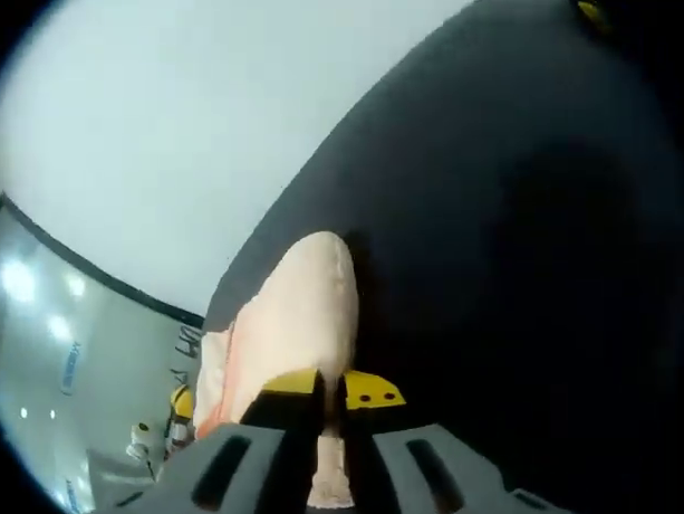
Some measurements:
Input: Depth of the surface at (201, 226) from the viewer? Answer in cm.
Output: 52.0 cm
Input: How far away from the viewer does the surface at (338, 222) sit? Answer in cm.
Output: 20.1 cm
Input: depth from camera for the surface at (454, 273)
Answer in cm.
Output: 9.5 cm
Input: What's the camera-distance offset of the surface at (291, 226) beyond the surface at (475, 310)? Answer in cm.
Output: 22.5 cm
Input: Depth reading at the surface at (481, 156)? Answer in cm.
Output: 10.2 cm
